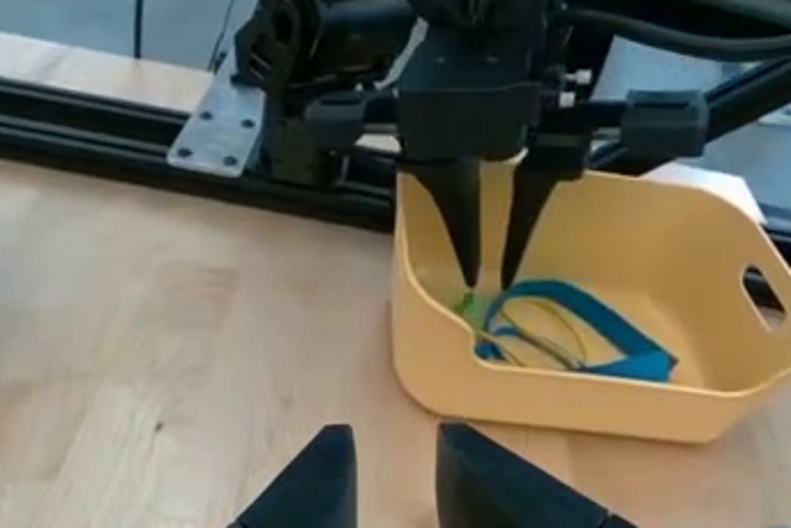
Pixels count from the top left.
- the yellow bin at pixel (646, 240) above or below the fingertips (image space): above
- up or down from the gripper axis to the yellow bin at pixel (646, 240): down
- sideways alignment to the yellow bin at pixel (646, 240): right 181 millimetres
